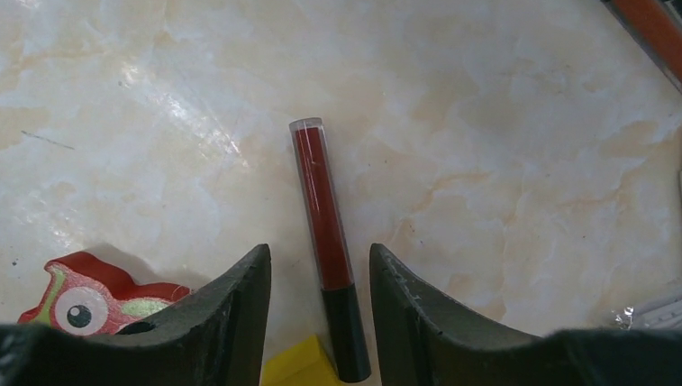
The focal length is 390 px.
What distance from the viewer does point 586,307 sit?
17.5 cm

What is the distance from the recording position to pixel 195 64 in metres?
0.152

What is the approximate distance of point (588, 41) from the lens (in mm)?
173

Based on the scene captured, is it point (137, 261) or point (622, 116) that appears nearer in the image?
point (137, 261)

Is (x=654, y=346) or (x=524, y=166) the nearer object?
(x=654, y=346)

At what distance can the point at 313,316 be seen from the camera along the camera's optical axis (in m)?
0.160

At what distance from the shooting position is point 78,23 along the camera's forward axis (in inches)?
5.77

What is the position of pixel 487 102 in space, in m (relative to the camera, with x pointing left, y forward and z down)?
(-0.062, 0.168, -0.038)

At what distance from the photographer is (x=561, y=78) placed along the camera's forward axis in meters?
0.172

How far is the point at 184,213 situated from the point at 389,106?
0.094 meters

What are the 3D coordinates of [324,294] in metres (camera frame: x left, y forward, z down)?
(0.006, 0.152, 0.040)

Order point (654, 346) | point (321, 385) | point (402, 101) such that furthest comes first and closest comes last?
point (402, 101), point (321, 385), point (654, 346)

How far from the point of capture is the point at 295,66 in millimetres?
157

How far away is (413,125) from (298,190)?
55mm

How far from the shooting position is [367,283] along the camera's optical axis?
6.40 inches

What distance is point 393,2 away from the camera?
0.162 metres

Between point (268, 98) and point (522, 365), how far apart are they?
13.6 centimetres

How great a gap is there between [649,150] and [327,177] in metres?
0.147

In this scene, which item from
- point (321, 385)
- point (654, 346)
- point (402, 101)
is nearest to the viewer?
point (654, 346)

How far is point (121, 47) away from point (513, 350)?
0.545 ft

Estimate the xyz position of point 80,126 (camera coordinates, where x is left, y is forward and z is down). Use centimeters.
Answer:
(10.1, 14.7, -2.6)

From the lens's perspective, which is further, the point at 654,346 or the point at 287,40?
the point at 287,40

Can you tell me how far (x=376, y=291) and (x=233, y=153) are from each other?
0.252 ft
